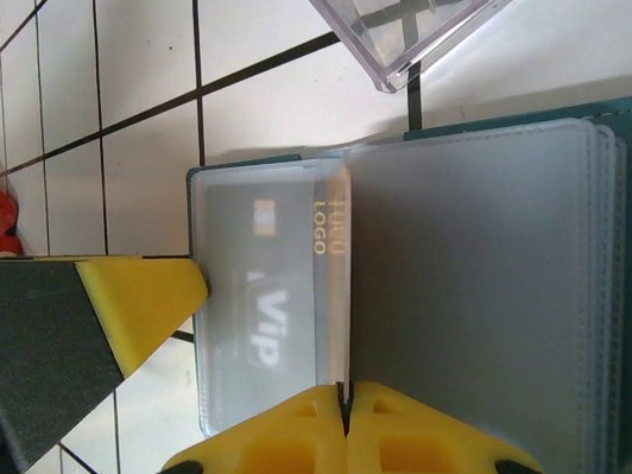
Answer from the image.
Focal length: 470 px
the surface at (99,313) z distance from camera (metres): 0.133
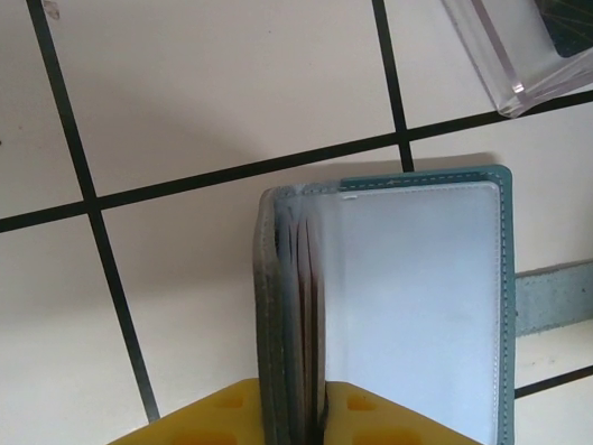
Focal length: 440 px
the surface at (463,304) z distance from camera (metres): 0.151
